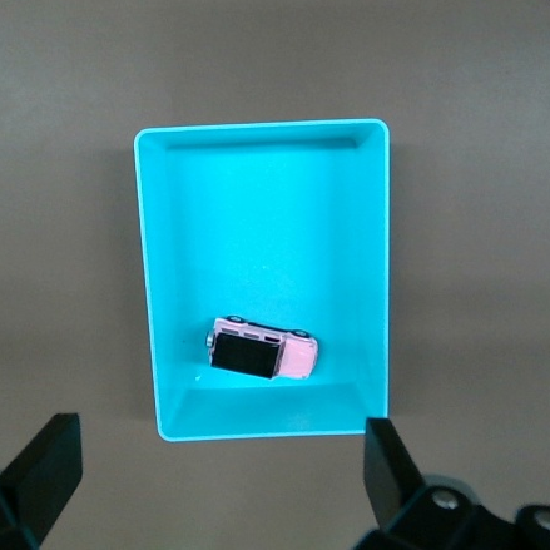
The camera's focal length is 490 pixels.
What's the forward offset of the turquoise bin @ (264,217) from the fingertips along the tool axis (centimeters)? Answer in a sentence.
I'd say 40.5 centimeters.
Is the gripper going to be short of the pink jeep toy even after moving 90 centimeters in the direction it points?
No.
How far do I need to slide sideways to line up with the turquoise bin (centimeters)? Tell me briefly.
Something like 2.2 centimeters right.
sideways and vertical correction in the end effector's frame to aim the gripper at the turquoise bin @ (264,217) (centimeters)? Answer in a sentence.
Move the gripper 2.2 centimeters right and 5.2 centimeters up.
